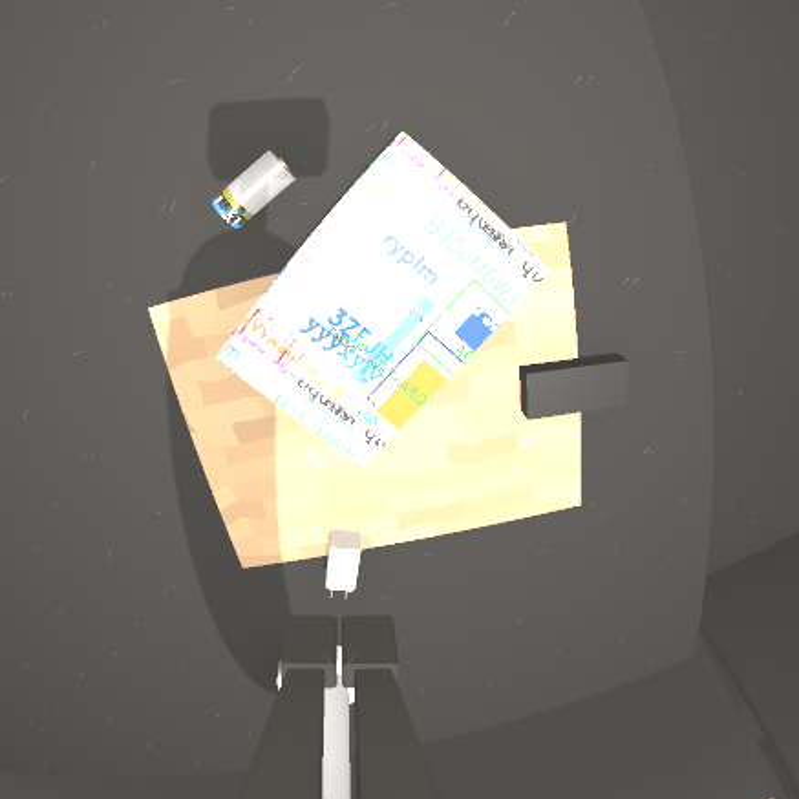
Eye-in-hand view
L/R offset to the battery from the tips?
5.4 cm left
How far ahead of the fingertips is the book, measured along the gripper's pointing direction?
roughly 26.6 cm
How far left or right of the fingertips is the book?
2.8 cm right
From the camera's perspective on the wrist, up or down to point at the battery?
up
